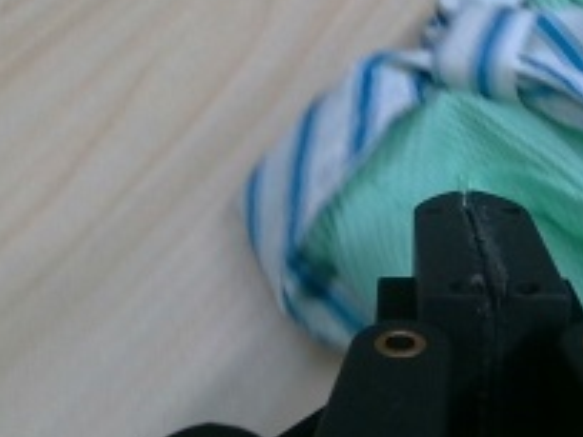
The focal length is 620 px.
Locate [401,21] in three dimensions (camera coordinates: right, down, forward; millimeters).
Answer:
(33, -58, 179)

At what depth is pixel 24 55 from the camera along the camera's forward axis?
186 millimetres

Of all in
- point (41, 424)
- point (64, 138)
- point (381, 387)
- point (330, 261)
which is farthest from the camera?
point (64, 138)

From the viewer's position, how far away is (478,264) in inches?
3.21

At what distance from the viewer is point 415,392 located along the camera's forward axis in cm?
6.2

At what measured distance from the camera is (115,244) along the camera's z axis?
157mm

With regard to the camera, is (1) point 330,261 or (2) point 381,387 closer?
(2) point 381,387

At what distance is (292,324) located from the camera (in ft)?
0.46

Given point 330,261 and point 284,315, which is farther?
point 284,315

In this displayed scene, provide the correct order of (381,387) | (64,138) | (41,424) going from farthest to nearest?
(64,138)
(41,424)
(381,387)

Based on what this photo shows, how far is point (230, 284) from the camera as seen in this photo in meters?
0.15

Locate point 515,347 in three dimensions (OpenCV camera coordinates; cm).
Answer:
(2.8, 1.6, 7.5)

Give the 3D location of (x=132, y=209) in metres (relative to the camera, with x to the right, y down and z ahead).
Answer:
(-0.038, -0.002, 0.161)

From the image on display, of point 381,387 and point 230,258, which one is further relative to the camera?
point 230,258

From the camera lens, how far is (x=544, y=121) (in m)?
0.13

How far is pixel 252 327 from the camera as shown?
0.14 meters

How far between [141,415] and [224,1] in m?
0.12

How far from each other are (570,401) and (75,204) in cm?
13.1

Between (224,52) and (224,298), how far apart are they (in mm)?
73

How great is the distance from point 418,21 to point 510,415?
133 millimetres

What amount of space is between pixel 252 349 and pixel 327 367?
0.02 metres

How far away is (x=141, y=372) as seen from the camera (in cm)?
14.3

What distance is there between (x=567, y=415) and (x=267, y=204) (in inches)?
3.43
